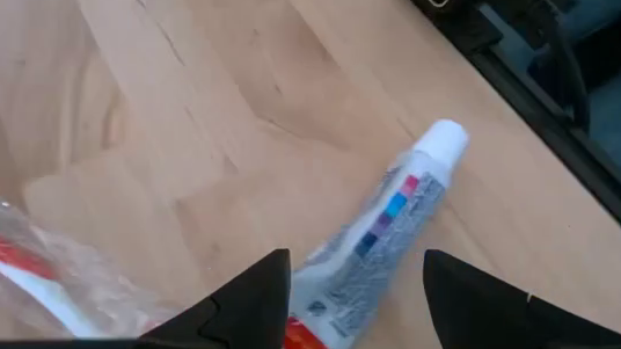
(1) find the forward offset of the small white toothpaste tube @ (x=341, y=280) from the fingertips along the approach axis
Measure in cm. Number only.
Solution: 0.6
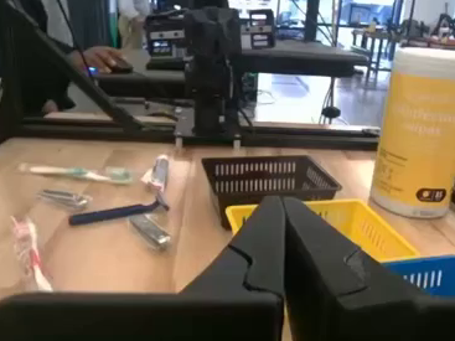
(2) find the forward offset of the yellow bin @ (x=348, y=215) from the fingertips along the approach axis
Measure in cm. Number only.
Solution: 29.9
